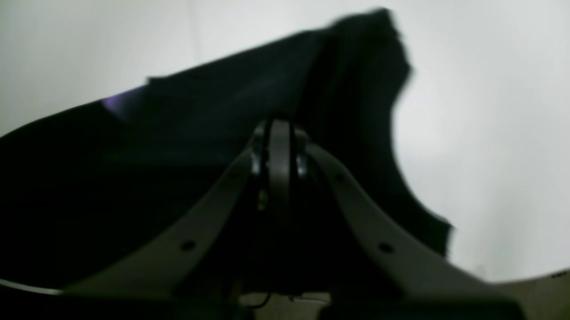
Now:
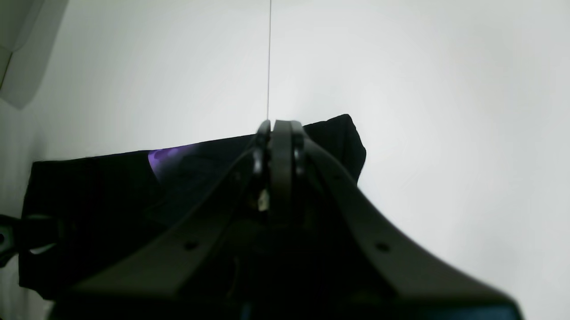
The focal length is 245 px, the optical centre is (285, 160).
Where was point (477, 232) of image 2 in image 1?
[443, 50]
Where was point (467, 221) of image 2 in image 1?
[431, 40]
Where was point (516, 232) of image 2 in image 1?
[488, 40]
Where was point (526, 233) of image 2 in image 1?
[500, 38]
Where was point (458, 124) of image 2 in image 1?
out of view
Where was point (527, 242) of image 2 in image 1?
[501, 49]
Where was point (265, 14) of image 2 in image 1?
out of view
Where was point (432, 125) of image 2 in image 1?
out of view
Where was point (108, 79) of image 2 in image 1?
out of view
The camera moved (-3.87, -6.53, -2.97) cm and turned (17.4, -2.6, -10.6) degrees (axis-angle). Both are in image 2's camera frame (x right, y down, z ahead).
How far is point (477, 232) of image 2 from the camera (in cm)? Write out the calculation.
Same point in image 1: (443, 50)
Lens distortion: small
With the camera's turn undone = (443, 50) rotated by (-17.4, 2.6, 10.6) degrees = (458, 158)
Parallax in y = 158 - 232 = -74 px
Pixels from centre = 158 - 160 = -2 px
Depth = (focal length × move down - pixels from centre × move ahead) / parallax = (245 × (-6.53) - (-2) × (-2.97)) / (-74) = (-1599.85 - 5.94) / (-74) = -1605.79 / (-74) = 21.7 cm
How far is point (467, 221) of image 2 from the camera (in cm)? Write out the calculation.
Same point in image 1: (431, 40)
Lens distortion: small
With the camera's turn undone = (431, 40) rotated by (-17.4, 2.6, 10.6) degrees = (446, 147)
Parallax in y = 147 - 221 = -74 px
Pixels from centre = 147 - 160 = -13 px
Depth = (focal length × move down - pixels from centre × move ahead) / parallax = (245 × (-6.53) - (-13) × (-2.97)) / (-74) = (-1599.85 - 38.61) / (-74) = -1638.46 / (-74) = 22.1 cm
